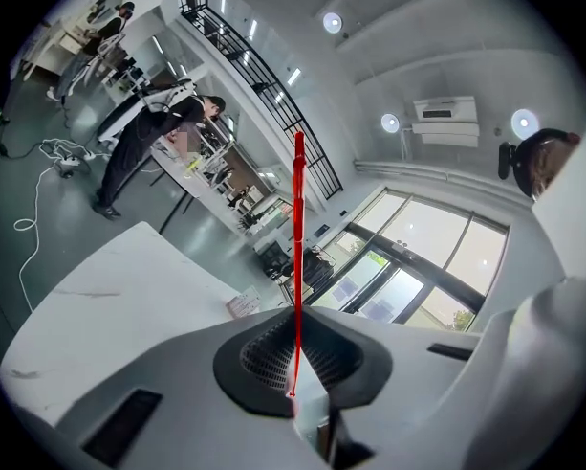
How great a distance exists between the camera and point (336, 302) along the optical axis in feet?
9.393

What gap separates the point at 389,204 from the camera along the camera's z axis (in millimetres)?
3793

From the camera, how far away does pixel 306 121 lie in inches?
144.32

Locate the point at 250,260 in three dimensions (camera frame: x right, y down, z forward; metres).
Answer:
(-1.126, 0.691, 3.755)

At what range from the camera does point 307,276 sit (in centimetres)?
308.6

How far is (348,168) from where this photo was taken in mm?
4934

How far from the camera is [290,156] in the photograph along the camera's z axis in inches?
147.70

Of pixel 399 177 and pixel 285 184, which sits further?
pixel 285 184

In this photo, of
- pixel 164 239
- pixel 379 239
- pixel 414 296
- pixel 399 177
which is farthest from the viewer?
pixel 399 177

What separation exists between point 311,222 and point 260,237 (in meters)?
1.885

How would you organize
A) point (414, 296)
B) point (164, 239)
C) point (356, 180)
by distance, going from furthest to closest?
point (356, 180) → point (414, 296) → point (164, 239)

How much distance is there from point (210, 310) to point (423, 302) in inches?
119.93

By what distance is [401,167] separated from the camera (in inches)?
133.65

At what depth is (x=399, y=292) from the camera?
224.8cm

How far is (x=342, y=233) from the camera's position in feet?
13.366

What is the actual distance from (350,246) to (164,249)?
3.813 m

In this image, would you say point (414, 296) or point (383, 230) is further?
point (383, 230)

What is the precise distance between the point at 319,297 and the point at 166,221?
3144 millimetres

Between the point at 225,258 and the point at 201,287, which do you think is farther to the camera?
the point at 225,258

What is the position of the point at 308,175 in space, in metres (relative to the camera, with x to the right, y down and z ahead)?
(0.458, -1.792, 4.172)

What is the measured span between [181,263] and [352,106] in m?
6.129

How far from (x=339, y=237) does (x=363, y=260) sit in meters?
1.107

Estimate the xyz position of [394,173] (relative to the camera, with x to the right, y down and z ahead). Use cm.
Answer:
(308.4, -188.1, 369.5)
